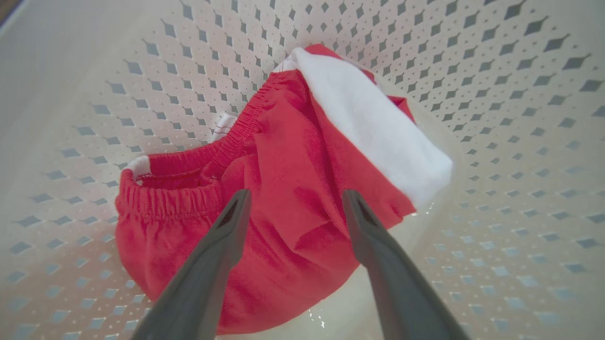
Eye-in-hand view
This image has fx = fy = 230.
So how much further back is point x=122, y=302 than point x=75, y=279, then? No need to be exact.
Depth difference is 1 inch.
So how much further back is point x=107, y=270 than point x=126, y=119, then? No need to be exact.
Depth difference is 1 inch.
In this photo, does point x=181, y=126 lie less than 11 inches from the point the shot was taken from?
Yes
I want to know how far point x=59, y=259 is from the camera. No need to be exact.
About 5 inches from the camera.
Estimate the real-world distance between point x=181, y=126 and point x=59, y=259. No need to be exact.
I'd say 4 inches.
How much distance separates the camera from point x=93, y=320? No need to be exact.
About 5 inches.
